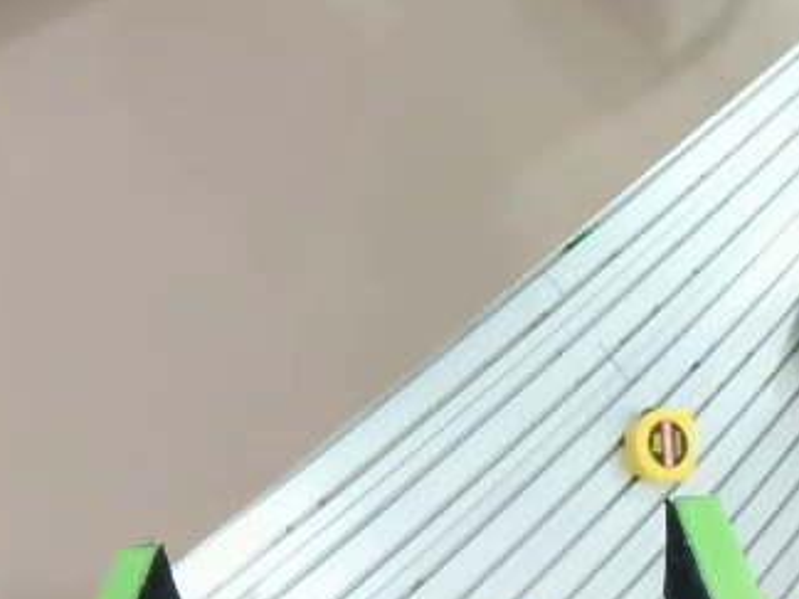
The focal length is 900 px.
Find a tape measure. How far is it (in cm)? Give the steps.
Pixel: (662, 442)
Endpoints: (658, 410), (658, 481)
Apparent size = 481 − 410 = 71 px
Actual size ≈ 5.8 cm
Distance = focal length × actual size ÷ apparent size = 900 × 5.8 ÷ 71 = 73.5 cm
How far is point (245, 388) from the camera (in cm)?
49.3
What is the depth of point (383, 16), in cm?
58.7
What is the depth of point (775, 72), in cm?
88.6
